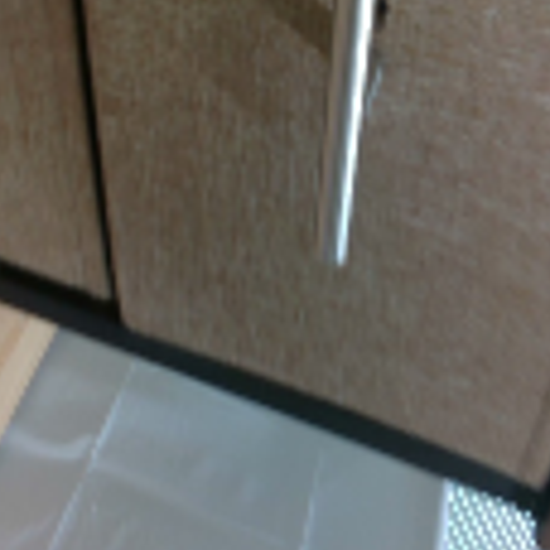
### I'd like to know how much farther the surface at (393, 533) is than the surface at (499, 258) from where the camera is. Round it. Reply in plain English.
It's 44 cm farther away.

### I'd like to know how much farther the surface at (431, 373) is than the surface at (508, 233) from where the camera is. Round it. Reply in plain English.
It's 4 cm farther away.

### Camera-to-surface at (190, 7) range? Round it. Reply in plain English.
It's 22 cm away.

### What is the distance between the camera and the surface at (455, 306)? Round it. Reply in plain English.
Its depth is about 24 cm.

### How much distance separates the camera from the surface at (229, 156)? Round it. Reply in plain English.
Around 24 cm.

